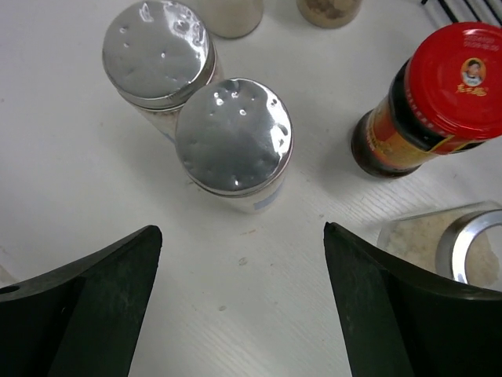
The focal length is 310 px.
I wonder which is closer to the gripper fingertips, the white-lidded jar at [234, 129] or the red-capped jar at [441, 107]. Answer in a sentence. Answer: Checking the white-lidded jar at [234, 129] against the red-capped jar at [441, 107], the one nearer my gripper is the white-lidded jar.
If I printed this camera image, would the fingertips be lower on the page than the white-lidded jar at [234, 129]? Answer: Yes.
